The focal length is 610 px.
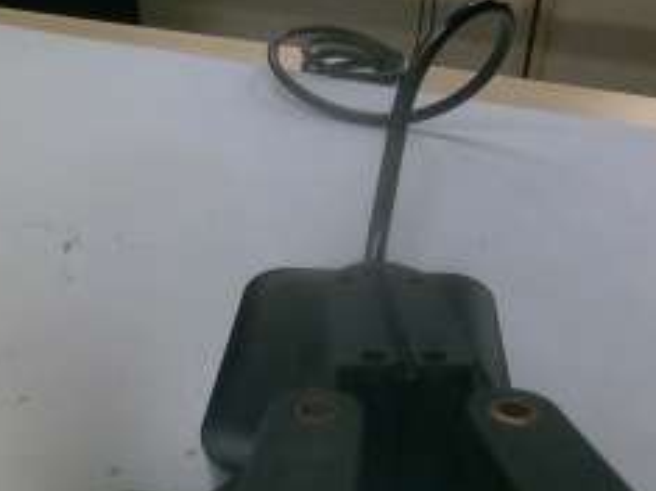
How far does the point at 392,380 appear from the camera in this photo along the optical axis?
0.080 meters

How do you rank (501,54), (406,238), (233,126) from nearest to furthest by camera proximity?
(406,238)
(501,54)
(233,126)

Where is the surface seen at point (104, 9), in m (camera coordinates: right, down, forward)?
(-0.455, -0.480, 1.253)

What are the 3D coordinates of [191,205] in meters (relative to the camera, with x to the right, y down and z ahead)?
(-0.064, -0.019, 0.287)

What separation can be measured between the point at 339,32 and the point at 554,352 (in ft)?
1.067

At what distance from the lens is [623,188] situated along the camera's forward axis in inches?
11.44

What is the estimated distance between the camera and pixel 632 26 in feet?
4.176

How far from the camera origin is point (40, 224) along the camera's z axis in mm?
277

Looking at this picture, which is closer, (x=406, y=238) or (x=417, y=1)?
(x=406, y=238)

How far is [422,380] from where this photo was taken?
79mm

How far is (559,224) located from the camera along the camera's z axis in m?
0.266

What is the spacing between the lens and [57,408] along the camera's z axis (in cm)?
18.9

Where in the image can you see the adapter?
(358,330)

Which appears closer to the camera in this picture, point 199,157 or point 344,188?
point 344,188

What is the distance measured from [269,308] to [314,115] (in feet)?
0.827

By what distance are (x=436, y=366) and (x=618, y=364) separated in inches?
5.87

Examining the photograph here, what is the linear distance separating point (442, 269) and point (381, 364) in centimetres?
16.6

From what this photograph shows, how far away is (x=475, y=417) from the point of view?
0.228 ft
